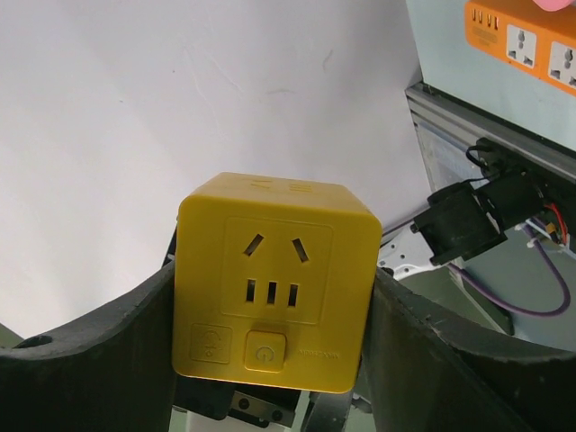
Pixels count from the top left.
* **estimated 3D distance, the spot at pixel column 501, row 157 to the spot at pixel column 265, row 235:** 50.2 centimetres
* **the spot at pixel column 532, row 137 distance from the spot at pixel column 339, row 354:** 47.5 centimetres
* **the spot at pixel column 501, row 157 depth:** 51.4 centimetres
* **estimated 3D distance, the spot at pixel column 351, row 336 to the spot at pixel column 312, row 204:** 4.0 centimetres
